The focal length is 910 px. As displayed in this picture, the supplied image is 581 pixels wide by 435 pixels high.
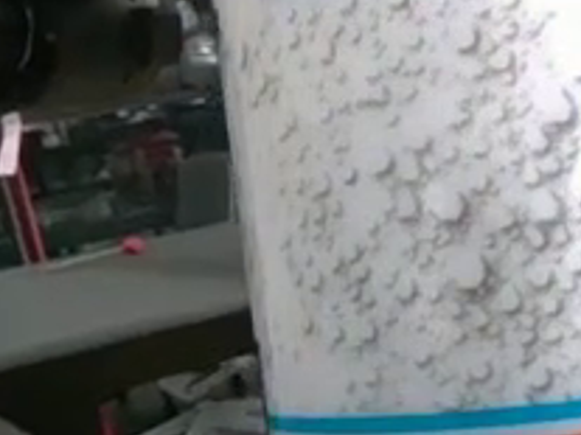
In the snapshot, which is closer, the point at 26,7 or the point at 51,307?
the point at 26,7

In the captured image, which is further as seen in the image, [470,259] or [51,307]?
[51,307]

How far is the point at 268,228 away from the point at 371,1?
0.069 feet

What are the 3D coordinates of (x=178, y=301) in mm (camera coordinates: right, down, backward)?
(-98, 78, -837)

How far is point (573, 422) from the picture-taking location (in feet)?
0.21

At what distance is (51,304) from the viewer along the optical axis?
3.046ft

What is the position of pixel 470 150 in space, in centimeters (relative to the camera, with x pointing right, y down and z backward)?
(1.4, -0.5, -6.8)

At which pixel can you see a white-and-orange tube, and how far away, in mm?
(481, 312), 67 mm

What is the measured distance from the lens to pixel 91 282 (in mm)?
1018

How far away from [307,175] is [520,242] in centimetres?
1.9

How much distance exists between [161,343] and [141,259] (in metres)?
0.34

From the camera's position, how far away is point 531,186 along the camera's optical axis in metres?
0.07

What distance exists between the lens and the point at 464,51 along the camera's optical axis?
0.226 feet

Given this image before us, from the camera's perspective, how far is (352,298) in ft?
0.23

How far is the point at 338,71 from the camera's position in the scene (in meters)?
0.07

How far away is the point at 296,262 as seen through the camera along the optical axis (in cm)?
7.6

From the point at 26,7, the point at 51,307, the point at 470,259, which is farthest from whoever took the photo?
the point at 51,307
